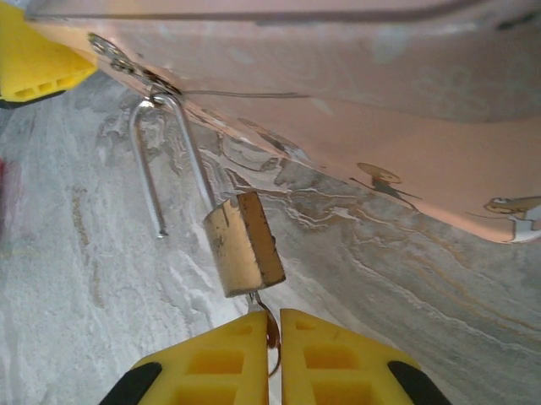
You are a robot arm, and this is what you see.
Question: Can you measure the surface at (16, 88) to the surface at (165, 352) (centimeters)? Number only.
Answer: 18.7

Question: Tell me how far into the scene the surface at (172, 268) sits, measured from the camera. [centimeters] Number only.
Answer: 16.8

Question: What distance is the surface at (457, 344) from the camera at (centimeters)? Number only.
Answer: 9.1

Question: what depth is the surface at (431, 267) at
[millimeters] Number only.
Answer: 101

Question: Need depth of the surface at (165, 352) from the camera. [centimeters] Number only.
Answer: 6.9

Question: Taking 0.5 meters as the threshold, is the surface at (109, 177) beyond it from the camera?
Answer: no

